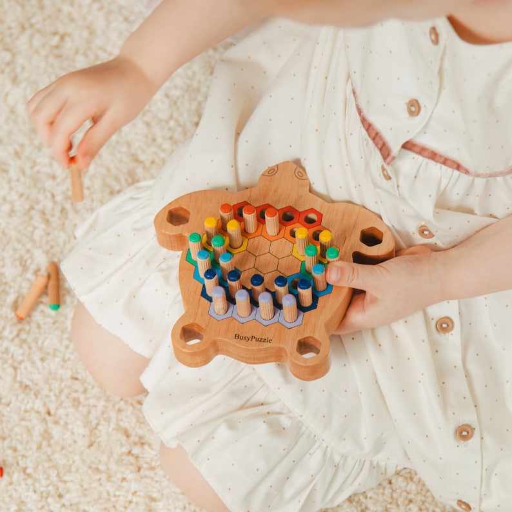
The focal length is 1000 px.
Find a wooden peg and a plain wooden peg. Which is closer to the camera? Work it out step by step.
Wooden peg: at (53, 287), depth ≈ 87.1 cm
Plain wooden peg: at (76, 183), depth ≈ 70.3 cm
Depths: 70.3 < 87.1
Closer to the camera: plain wooden peg
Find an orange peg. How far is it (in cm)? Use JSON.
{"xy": [31, 296], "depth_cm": 86.2}
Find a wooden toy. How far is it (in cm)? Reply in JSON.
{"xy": [260, 268], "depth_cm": 67.5}
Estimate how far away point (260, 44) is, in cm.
77.6
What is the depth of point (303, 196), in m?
0.709
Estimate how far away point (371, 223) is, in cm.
68.6
